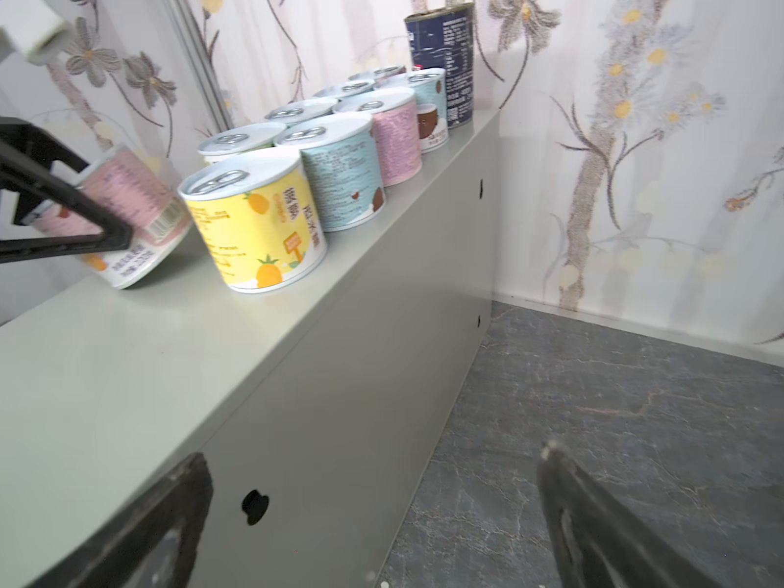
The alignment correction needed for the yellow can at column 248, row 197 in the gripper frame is 6.5 cm to the left and 4.6 cm up.
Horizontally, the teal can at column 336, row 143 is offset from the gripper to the left.
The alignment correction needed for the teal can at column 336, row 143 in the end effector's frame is 2.2 cm to the left and 6.5 cm up.
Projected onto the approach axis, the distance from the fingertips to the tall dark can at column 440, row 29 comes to 34.8 cm.
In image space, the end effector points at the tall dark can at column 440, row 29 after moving up.
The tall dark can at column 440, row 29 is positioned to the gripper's right.
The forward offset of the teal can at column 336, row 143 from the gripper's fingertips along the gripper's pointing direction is 17.5 cm.
